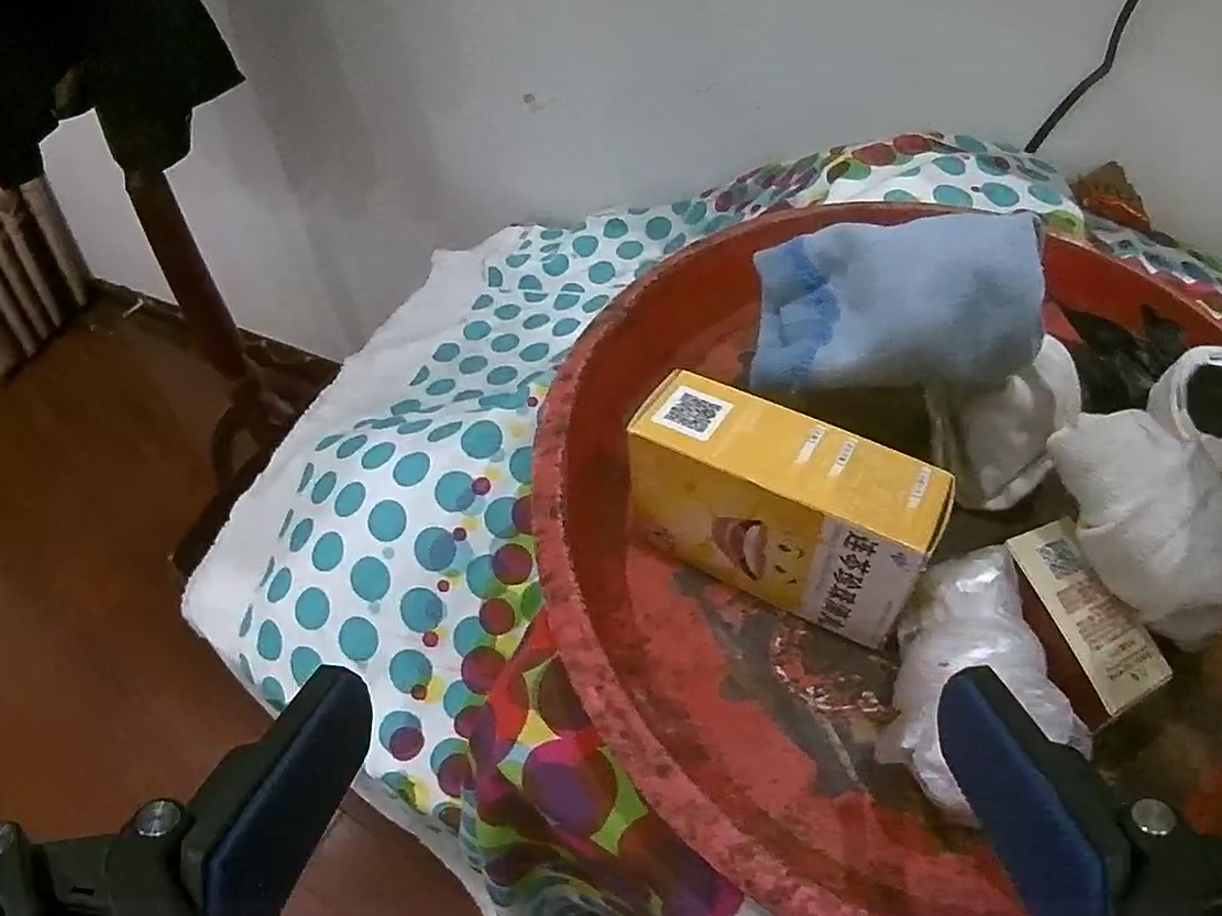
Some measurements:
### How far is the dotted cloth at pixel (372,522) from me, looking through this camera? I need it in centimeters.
36.6 centimeters.

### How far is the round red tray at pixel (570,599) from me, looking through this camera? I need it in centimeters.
16.2 centimeters.

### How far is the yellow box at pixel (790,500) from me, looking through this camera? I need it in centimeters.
16.5 centimeters.

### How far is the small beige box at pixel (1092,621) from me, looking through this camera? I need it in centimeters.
15.7 centimeters.

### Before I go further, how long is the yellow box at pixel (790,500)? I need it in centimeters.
8.5 centimeters.

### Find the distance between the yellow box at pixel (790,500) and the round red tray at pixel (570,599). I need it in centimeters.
5.9 centimeters.

